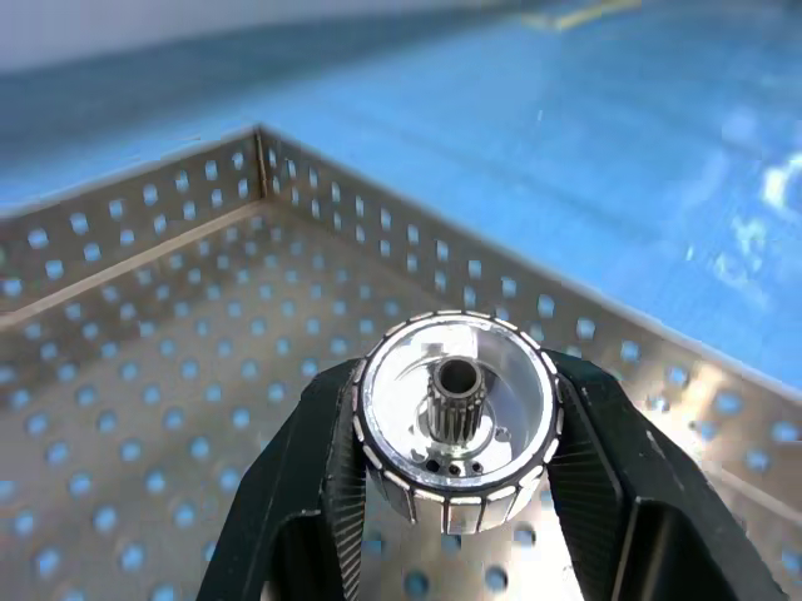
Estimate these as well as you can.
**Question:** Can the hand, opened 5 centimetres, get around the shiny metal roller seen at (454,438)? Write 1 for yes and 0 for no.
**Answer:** 1

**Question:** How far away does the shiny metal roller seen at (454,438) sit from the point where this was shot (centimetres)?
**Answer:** The shiny metal roller seen at (454,438) sits about 8.4 centimetres away.

